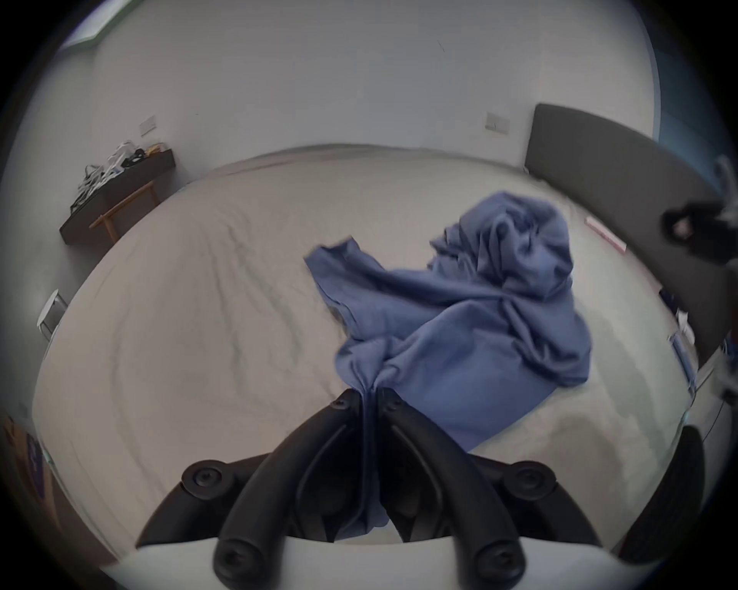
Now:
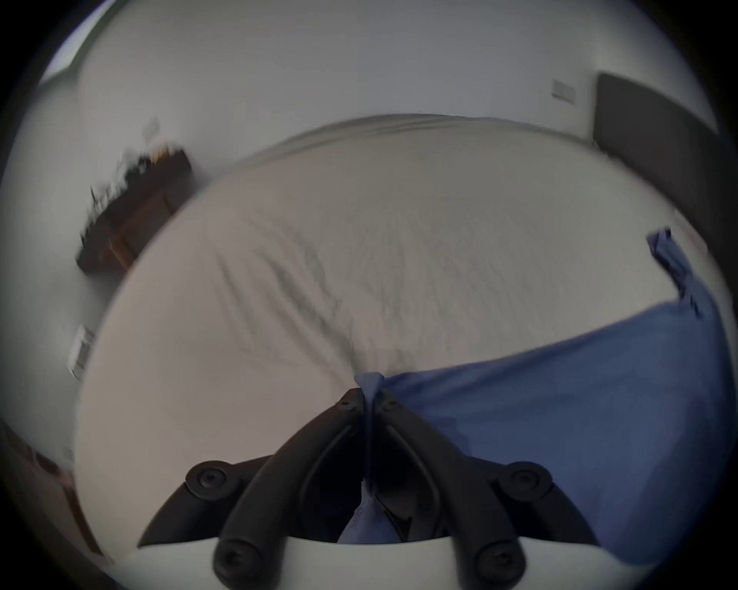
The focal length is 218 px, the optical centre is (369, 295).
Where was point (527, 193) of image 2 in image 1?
[391, 195]
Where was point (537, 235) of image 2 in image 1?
[374, 213]
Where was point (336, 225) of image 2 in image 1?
[267, 210]
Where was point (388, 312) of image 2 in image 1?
[274, 239]
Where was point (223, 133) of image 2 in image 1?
[209, 142]
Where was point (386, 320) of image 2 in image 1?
[271, 242]
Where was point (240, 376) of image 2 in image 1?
[202, 265]
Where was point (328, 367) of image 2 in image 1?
[242, 256]
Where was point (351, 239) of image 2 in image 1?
[271, 216]
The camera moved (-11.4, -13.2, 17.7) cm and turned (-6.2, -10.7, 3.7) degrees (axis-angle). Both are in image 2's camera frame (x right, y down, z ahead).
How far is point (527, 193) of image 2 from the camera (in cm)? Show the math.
Match in image 1: (391, 195)
Lens distortion: too large to triangulate
Estimated depth ~ 23.9 cm
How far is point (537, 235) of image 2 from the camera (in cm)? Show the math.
Match in image 1: (374, 213)
Lens distortion: too large to triangulate
Estimated depth ~ 18.4 cm
